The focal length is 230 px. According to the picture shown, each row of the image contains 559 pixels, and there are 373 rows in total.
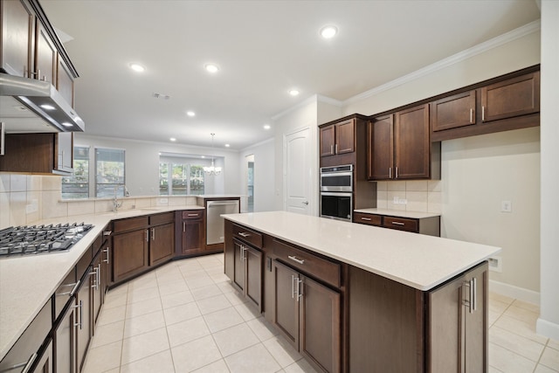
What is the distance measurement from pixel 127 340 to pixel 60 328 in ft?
3.28

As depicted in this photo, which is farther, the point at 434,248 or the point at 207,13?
the point at 207,13

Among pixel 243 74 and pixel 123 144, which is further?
pixel 123 144

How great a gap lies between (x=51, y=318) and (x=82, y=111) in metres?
5.30

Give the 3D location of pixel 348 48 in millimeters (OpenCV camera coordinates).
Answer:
(787, -1564, 2629)

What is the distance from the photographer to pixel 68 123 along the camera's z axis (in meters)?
1.63

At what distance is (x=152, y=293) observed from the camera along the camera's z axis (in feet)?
8.73

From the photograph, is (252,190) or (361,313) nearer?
(361,313)

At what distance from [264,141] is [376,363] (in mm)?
7096

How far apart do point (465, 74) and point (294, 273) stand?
309 cm

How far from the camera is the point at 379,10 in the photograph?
205 centimetres

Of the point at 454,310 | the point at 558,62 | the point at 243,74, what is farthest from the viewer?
the point at 243,74

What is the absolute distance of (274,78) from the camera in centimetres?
332

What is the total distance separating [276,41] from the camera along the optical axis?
249 cm

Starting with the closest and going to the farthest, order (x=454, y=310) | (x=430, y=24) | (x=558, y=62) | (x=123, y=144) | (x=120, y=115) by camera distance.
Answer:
(x=454, y=310) → (x=558, y=62) → (x=430, y=24) → (x=120, y=115) → (x=123, y=144)

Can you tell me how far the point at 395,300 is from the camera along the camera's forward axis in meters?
1.00

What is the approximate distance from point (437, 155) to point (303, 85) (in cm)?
209

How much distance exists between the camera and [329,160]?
376cm

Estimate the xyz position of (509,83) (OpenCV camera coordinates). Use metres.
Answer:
(2.20, -0.98, 2.21)

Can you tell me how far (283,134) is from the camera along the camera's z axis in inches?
187

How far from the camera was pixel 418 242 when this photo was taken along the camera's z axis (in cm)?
147

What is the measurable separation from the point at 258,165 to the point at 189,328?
6.48 metres

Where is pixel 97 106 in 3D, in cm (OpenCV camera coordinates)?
(-347, -153, 442)
